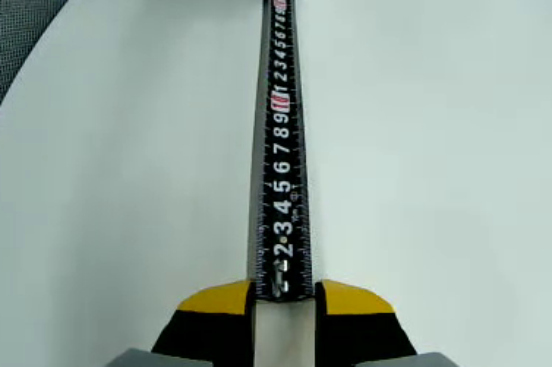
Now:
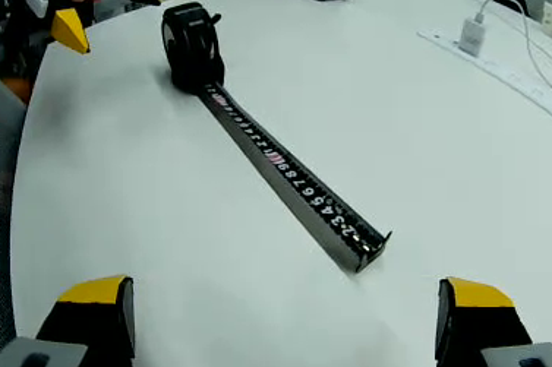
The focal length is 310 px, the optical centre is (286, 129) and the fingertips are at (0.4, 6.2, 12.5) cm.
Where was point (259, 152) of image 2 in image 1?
[267, 84]
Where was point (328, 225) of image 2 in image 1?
[265, 205]
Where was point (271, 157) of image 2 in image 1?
[277, 98]
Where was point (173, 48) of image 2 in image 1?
out of view
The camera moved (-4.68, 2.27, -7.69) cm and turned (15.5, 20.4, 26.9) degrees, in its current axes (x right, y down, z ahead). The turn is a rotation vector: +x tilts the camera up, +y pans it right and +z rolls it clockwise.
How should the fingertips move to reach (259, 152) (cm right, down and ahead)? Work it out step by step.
In image 1: (267, 84)
Lens distortion: small
With the camera's turn undone = (267, 84) rotated by (-15.5, -20.4, -26.9) degrees = (152, 209)
Parallax in x = 152 - 259 = -107 px
Pixels from centre = 152 - 286 = -134 px
Depth = (focal length * move right - pixels from centre * move ahead) / parallax = (310 * (-4.68) - (-134) * (-7.69)) / (-107) = (-1450.8 - 1030.46) / (-107) = -2481.26 / (-107) = 23.2 cm
Right of the camera = (x - centre x) * depth / focal length = (259 - 286) * 23.2 / 310 = -2.0 cm
Down from the camera = (y - centre y) * depth / focal length = (152 - 129) * 23.2 / 310 = 1.7 cm
Offset = (right, down, depth) - fingertips = (-2.0, 1.7, 23.2) - (0.4, 6.2, 12.5) = (-2.4, -4.5, 10.7) cm
Would the fingertips close on that exact spot? no
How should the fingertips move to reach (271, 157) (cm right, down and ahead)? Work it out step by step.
In image 1: (277, 98)
Lens distortion: small
With the camera's turn undone = (277, 98) rotated by (-15.5, -20.4, -26.9) degrees = (169, 217)
Parallax in x = 169 - 271 = -102 px
Pixels from centre = 169 - 286 = -117 px
Depth = (focal length * move right - pixels from centre * move ahead) / parallax = (310 * (-4.68) - (-117) * (-7.69)) / (-102) = (-1450.8 - 899.73) / (-102) = -2350.53 / (-102) = 23.0 cm
Right of the camera = (x - centre x) * depth / focal length = (271 - 286) * 23.0 / 310 = -1.1 cm
Down from the camera = (y - centre y) * depth / focal length = (157 - 129) * 23.0 / 310 = 2.1 cm
Offset = (right, down, depth) - fingertips = (-1.1, 2.1, 23.0) - (0.4, 6.2, 12.5) = (-1.5, -4.1, 10.5) cm
Would the fingertips close on that exact spot? no
